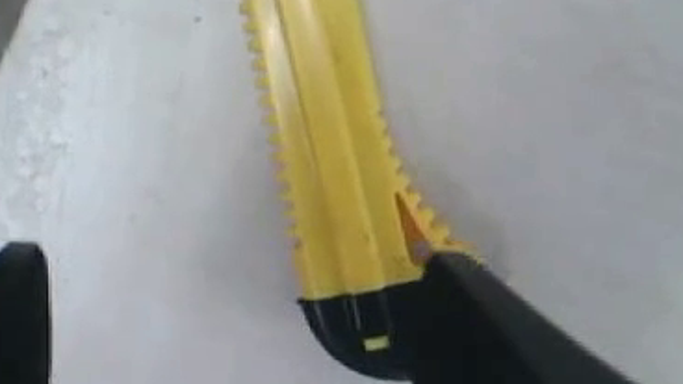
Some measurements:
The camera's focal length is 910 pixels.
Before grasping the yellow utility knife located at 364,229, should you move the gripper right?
Yes.
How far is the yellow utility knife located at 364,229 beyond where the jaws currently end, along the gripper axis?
60 millimetres.
